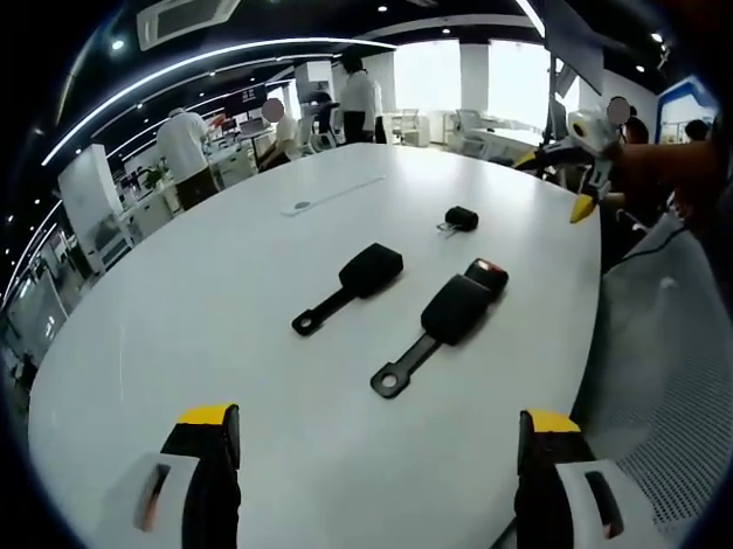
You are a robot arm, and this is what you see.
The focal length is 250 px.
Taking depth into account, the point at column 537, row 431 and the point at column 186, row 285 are 50 centimeters apart.
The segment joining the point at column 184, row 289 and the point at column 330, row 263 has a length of 28 centimeters.
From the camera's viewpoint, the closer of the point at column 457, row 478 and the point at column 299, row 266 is the point at column 457, row 478.
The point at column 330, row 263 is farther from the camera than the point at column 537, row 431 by 30 centimeters.
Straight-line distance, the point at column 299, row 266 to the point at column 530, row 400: 34 centimeters.
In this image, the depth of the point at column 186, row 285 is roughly 37 centimeters.
